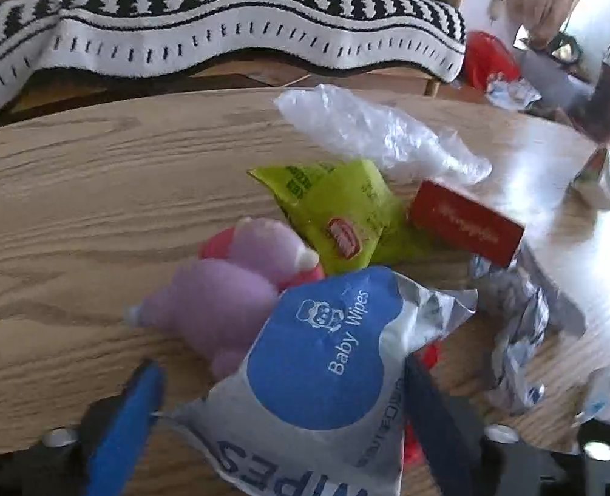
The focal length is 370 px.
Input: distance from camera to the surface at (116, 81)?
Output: 610 mm
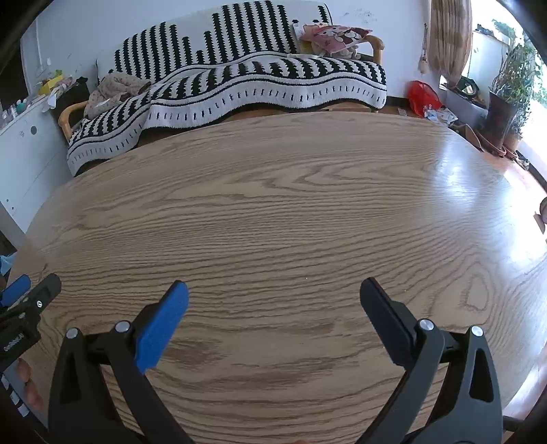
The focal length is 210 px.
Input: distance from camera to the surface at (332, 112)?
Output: 363 mm
